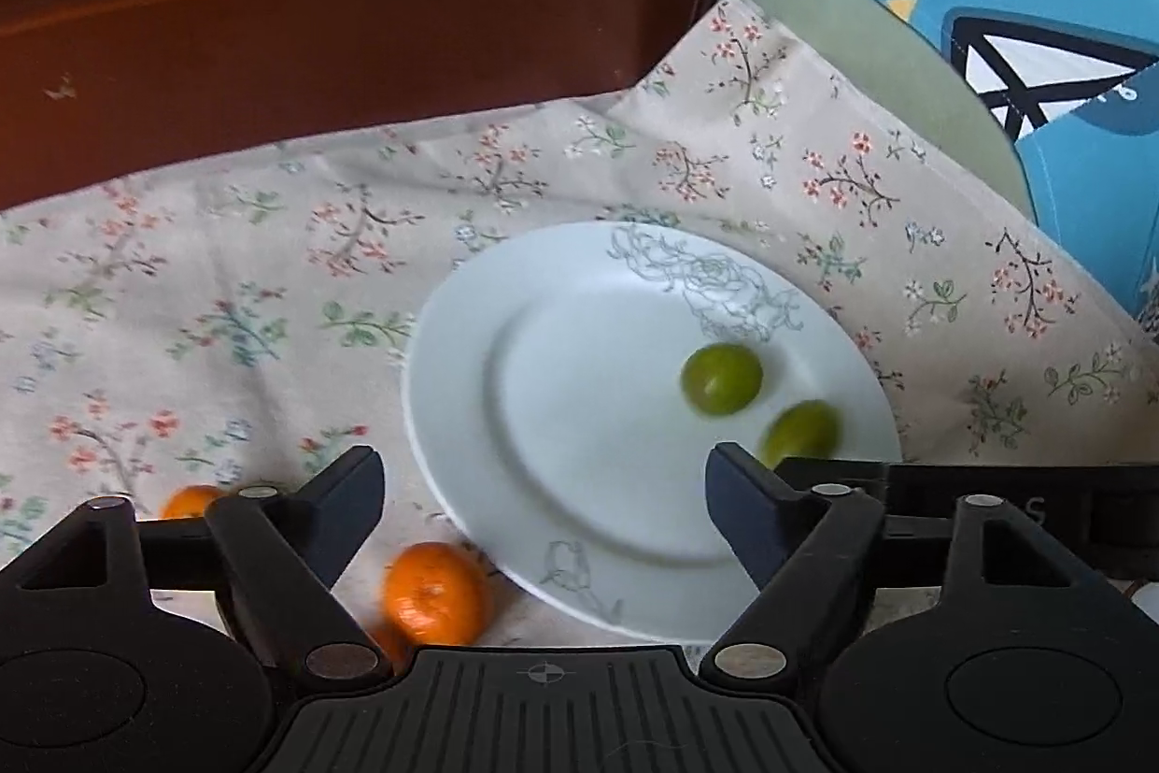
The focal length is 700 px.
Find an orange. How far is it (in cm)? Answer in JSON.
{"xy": [434, 594], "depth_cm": 18.1}
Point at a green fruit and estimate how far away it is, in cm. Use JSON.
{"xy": [720, 379], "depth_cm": 26.4}
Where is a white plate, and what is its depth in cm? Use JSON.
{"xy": [554, 430], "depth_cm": 25.7}
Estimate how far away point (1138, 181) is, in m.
0.227
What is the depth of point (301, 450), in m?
0.235
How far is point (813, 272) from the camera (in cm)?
36.0
